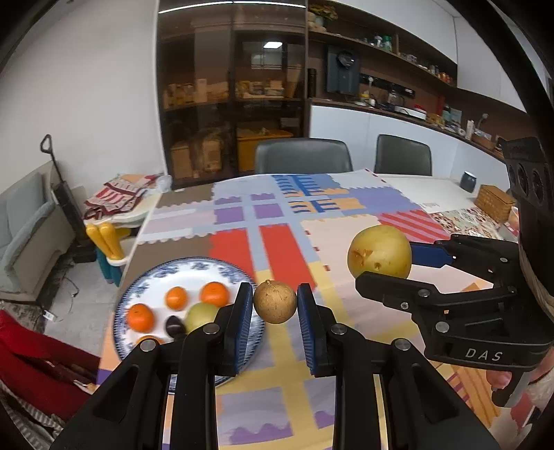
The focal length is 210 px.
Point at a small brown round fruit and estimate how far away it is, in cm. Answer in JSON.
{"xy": [274, 297], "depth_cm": 11.1}
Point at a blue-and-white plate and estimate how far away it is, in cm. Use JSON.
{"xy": [189, 274], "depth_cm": 31.4}
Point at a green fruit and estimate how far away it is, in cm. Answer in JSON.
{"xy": [203, 313], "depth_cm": 21.3}
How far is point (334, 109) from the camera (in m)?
1.010
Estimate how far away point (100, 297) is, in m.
1.044
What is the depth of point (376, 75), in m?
1.246
